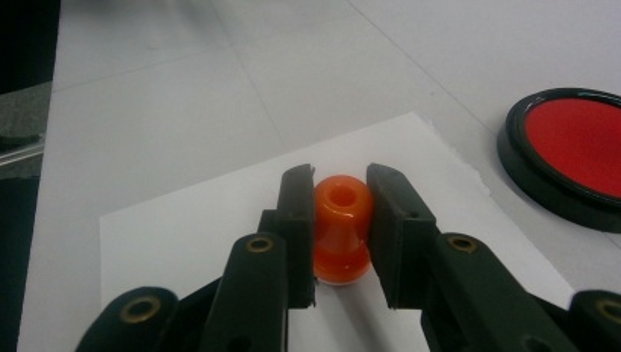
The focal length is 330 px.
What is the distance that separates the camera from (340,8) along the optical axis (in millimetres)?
232

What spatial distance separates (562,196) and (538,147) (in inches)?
0.87

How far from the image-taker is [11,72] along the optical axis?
42.14 inches

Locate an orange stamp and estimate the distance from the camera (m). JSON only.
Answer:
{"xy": [340, 223], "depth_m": 0.087}

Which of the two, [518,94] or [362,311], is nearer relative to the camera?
[362,311]

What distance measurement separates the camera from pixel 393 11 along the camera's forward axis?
22.6 centimetres

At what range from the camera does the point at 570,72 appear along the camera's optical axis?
0.179 m

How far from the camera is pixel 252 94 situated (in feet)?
0.584

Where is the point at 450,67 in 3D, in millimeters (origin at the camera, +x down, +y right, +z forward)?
(-62, 80, 186)

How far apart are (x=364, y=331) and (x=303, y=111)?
0.106 m

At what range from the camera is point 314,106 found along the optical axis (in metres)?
0.170

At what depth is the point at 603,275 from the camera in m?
0.112

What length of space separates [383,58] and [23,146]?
142.5 cm

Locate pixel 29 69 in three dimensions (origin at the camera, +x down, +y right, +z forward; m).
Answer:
(-0.355, -0.931, 1.084)

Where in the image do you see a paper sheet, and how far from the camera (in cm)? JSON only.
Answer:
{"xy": [187, 235], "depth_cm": 12.8}

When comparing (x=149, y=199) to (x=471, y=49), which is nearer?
(x=149, y=199)

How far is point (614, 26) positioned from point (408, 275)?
0.241m

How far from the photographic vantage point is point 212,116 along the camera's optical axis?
169 mm

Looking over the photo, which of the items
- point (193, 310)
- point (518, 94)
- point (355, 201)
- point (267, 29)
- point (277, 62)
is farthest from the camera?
point (267, 29)
